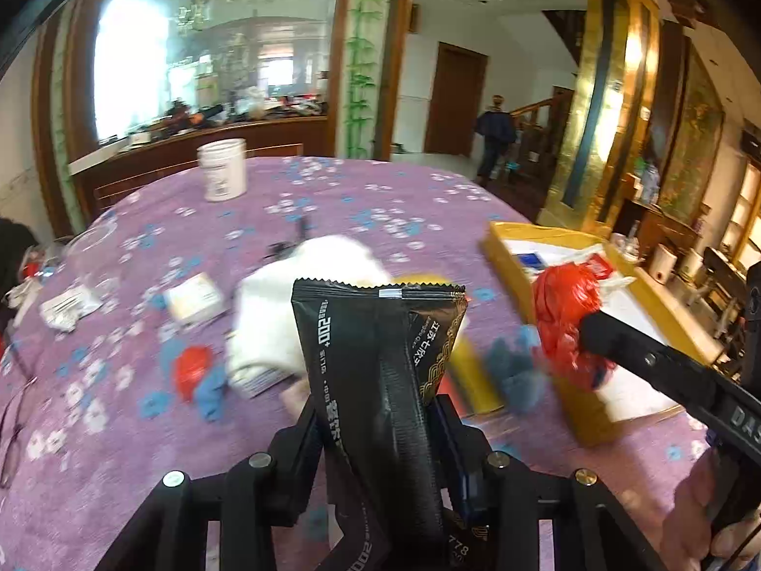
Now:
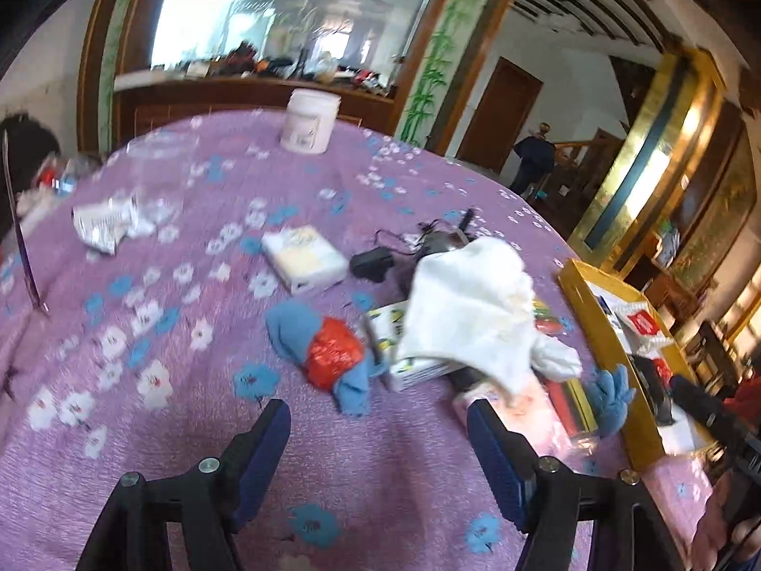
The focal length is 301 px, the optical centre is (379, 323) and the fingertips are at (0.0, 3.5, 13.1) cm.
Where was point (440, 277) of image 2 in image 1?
[260, 291]
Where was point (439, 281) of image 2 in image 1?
[259, 295]
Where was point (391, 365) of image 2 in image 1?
[229, 376]
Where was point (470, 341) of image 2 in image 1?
[286, 343]
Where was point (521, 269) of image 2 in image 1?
[366, 256]
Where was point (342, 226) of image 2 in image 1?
[238, 262]
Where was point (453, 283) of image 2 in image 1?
[272, 293]
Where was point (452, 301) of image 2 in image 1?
[274, 308]
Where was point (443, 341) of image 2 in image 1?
[261, 348]
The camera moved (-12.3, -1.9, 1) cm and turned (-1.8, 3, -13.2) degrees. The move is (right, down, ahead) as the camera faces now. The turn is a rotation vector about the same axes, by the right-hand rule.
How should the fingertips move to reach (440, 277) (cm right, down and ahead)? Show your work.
Match in image 1: (260, 291)
Lens distortion: small
Corrected for the turn = (260, 291) rotated by (1.8, -3, 13.2) degrees = (253, 252)
Parallax in x = 253 - 440 = -187 px
Pixels from centre = 253 - 379 = -126 px
Depth = (focal length · move right - pixels from centre · move ahead) / parallax = (301 · (-12.3) - (-126) · 1) / (-187) = (-3702.3 - (-126)) / (-187) = -3576.3 / (-187) = 19.1 cm
Right of the camera ≈ 4.0 cm
Down from the camera ≈ -3.0 cm
Offset = (right, down, depth) - fingertips = (4.0, -3.0, 19.1) - (0.0, 3.5, 13.1) = (4.0, -6.5, 6.0) cm
If I closed now, would that point be between the fingertips? no
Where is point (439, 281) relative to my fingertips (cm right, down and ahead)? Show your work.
Match in image 1: (259, 295)
Lens distortion: small
Corrected for the turn = (259, 295) rotated by (1.8, -3, 13.2) degrees = (251, 256)
Parallax in x = 251 - 439 = -188 px
Pixels from centre = 251 - 379 = -128 px
Depth = (focal length · move right - pixels from centre · move ahead) / parallax = (301 · (-12.3) - (-128) · 1) / (-188) = (-3702.3 - (-128)) / (-188) = -3574.3 / (-188) = 19.0 cm
Right of the camera = (x - centre x) · depth / focal length = (439 - 379) · 19.0 / 301 = 3.8 cm
Down from the camera = (y - centre y) · depth / focal length = (281 - 323) · 19.0 / 301 = -2.7 cm
Offset = (right, down, depth) - fingertips = (3.8, -2.7, 19.0) - (0.0, 3.5, 13.1) = (3.8, -6.2, 5.9) cm
If I closed now, would that point be between the fingertips? no
